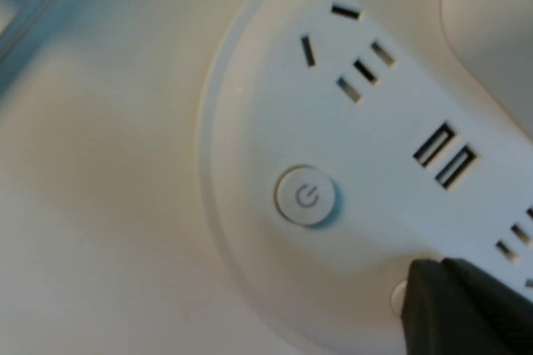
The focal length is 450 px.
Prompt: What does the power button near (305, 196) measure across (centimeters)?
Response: 1.5 centimetres

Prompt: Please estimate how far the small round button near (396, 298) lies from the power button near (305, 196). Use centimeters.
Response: 3.6 centimetres

